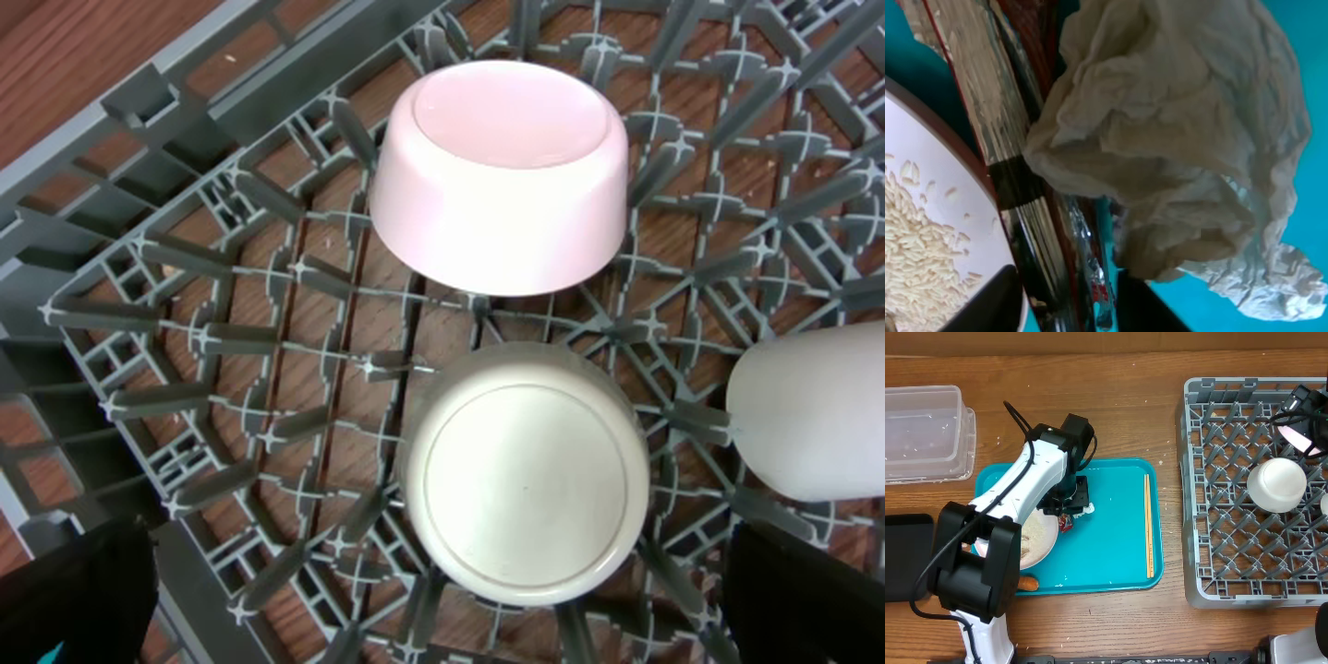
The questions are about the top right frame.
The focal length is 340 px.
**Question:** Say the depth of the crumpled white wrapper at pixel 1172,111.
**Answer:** about 66 mm

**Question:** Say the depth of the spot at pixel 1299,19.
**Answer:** about 99 mm

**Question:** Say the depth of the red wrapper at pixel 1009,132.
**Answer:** about 65 mm

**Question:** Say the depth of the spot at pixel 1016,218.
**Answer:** about 69 mm

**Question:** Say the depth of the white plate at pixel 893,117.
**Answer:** about 103 mm

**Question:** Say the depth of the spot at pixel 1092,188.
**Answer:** about 67 mm

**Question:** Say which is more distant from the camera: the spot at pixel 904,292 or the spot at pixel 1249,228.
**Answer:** the spot at pixel 904,292

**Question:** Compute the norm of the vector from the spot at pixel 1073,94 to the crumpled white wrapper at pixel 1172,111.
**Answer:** about 19 mm

